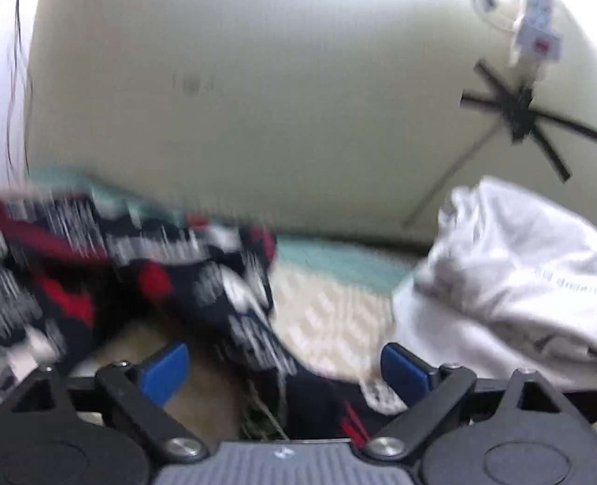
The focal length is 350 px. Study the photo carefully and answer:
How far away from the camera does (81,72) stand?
1.838 feet

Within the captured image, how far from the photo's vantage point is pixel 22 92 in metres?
0.644

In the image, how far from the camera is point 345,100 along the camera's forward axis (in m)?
0.434

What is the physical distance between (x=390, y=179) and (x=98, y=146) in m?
0.555

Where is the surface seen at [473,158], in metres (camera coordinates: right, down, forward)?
(0.223, -0.111, 0.400)

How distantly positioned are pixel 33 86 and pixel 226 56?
585 millimetres

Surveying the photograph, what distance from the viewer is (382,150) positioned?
440 millimetres

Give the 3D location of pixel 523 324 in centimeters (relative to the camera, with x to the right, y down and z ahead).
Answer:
(13.1, 4.5, 16.8)

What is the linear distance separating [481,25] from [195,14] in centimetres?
41.8

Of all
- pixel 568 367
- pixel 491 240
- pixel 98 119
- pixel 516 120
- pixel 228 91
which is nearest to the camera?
pixel 568 367

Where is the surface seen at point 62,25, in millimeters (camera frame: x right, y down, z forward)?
(-518, -502, 537)

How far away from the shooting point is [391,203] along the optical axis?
1.502 feet

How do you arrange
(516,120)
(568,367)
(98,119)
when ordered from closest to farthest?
(568,367) < (516,120) < (98,119)

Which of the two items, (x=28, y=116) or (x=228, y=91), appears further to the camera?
(x=28, y=116)

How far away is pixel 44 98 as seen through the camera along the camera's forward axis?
24.31 inches

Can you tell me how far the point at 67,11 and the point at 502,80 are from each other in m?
0.841

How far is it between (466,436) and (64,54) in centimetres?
87.2

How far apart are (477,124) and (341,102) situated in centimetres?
18.0

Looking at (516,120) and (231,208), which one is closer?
(516,120)

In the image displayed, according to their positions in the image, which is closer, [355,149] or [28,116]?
[355,149]

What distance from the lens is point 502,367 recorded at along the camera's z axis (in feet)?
0.542

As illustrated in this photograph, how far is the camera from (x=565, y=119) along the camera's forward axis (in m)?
0.332

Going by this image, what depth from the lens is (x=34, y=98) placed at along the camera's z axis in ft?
2.068
